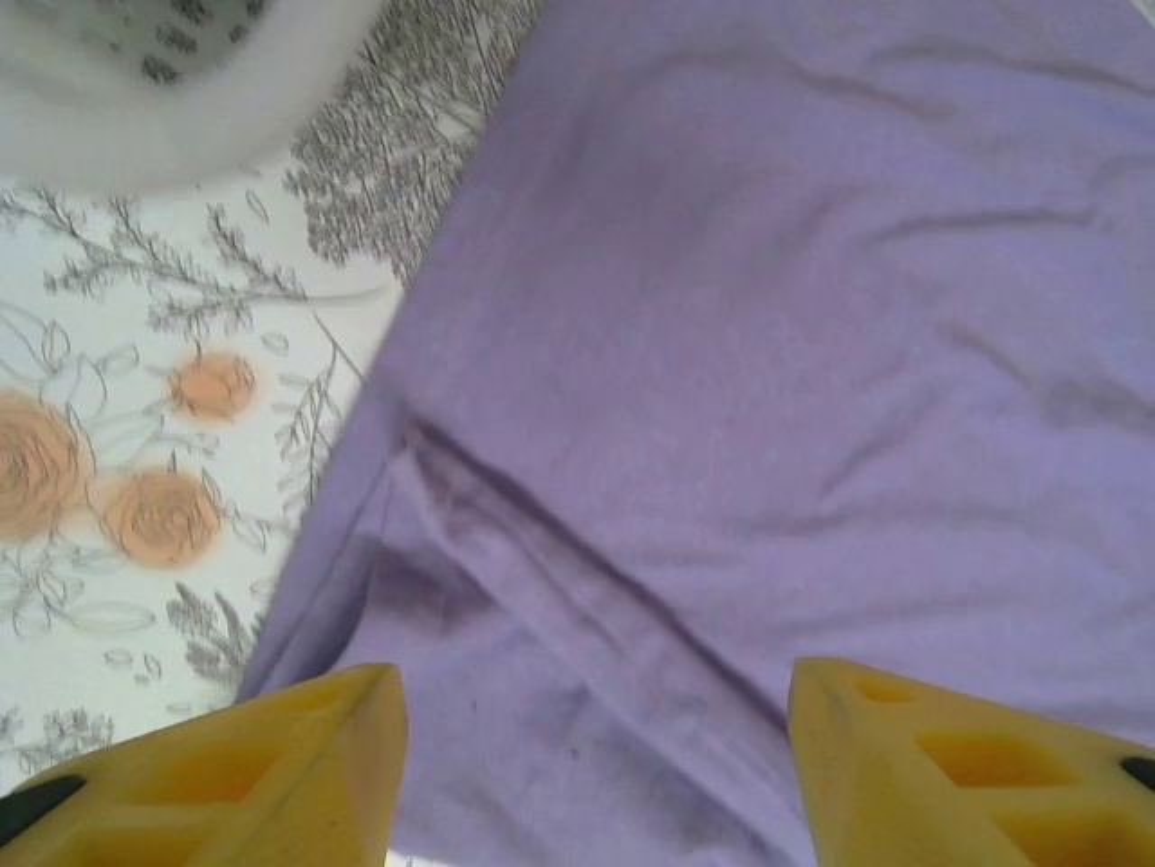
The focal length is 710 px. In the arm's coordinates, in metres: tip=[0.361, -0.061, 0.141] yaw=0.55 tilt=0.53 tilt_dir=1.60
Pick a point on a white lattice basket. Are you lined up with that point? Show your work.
White lattice basket: at (94, 116)
Spot straight below the gripper: (478, 547)
Error right in the picture ≈ -0.065 m
Error up in the picture ≈ 0.079 m
Picture right, in the arm's axes = (cos(yaw), sin(yaw)) = (cos(0.55), sin(0.55)) = (0.853, 0.523)
Picture up, in the arm's axes = (-sin(yaw), cos(yaw)) = (-0.523, 0.853)
Move = error right · picture right + error up · picture up = -0.065 · (0.853, 0.523) + 0.079 · (-0.523, 0.853) = (-0.097, 0.033) m
Goal = tip + move = (0.361, -0.061) + (-0.097, 0.033) = (0.264, -0.028) m
Distance to move = √((-0.097)² + 0.033²) = 0.102 m
Lined up (within 0.02 m)? 0.102 ≥ 0.02, so no
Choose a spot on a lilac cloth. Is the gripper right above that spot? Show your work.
Lilac cloth: at (764, 371)
Spot straight below the gripper: (478, 547)
Error right in the picture ≈ 0.097 m
Error up in the picture ≈ 0.054 m
Picture right, in the arm's axes = (cos(yaw), sin(yaw)) = (cos(0.55), sin(0.55)) = (0.853, 0.523)
Picture up, in the arm's axes = (-sin(yaw), cos(yaw)) = (-0.523, 0.853)
Move = error right · picture right + error up · picture up = 0.097 · (0.853, 0.523) + 0.054 · (-0.523, 0.853) = (0.054, 0.097) m
Goal = tip + move = (0.361, -0.061) + (0.054, 0.097) = (0.415, 0.036) m
Distance to move = √(0.054² + 0.097²) = 0.111 m
Lined up (within 0.02 m)? 0.111 ≥ 0.02, so no
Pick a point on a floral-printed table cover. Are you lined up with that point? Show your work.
Floral-printed table cover: at (190, 333)
Spot straight below the gripper: (478, 547)
Error right in the picture ≈ -0.080 m
Error up in the picture ≈ 0.064 m
Picture right, in the arm's axes = (cos(yaw), sin(yaw)) = (cos(0.55), sin(0.55)) = (0.853, 0.523)
Picture up, in the arm's axes = (-sin(yaw), cos(yaw)) = (-0.523, 0.853)
Move = error right · picture right + error up · picture up = -0.080 · (0.853, 0.523) + 0.064 · (-0.523, 0.853) = (-0.102, 0.013) m
Goal = tip + move = (0.361, -0.061) + (-0.102, 0.013) = (0.259, -0.048) m
Distance to move = √((-0.102)² + 0.013²) = 0.103 m
Lined up (within 0.02 m)? 0.103 ≥ 0.02, so no
